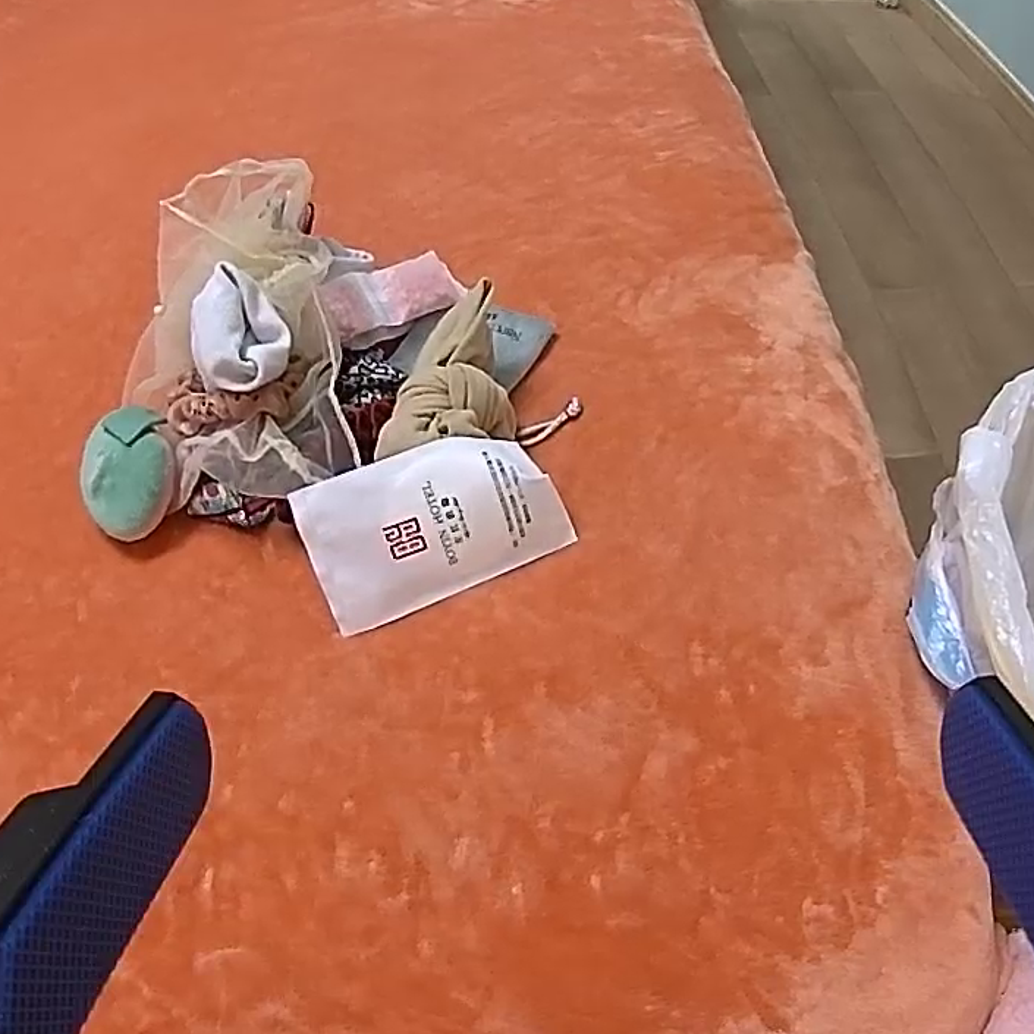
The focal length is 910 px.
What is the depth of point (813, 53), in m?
1.77
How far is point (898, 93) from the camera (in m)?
1.65
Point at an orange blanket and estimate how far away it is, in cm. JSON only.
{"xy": [594, 867], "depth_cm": 30.4}
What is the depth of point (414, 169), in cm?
62.1
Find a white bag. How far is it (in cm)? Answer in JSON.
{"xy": [431, 522], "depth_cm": 37.7}
